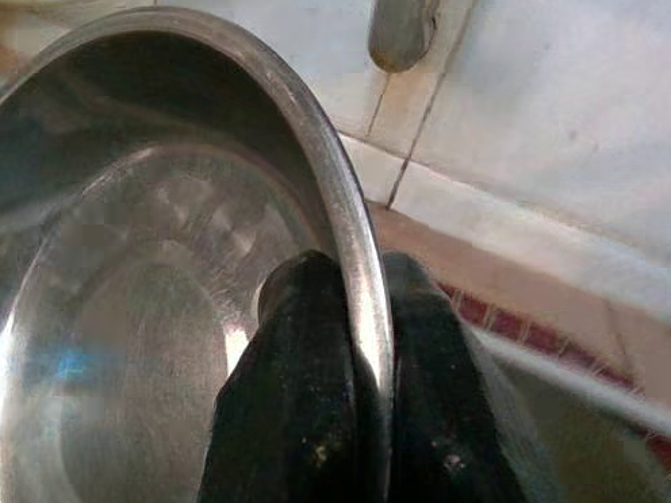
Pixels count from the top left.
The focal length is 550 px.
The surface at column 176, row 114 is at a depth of 5.2 in.
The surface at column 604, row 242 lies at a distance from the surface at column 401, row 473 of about 12.4 in.
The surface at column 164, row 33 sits 4.1 in from the camera.
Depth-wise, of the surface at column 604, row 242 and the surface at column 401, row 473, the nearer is the surface at column 401, row 473.
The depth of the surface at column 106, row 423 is 5.7 in.
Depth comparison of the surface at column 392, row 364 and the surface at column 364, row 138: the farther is the surface at column 364, row 138.
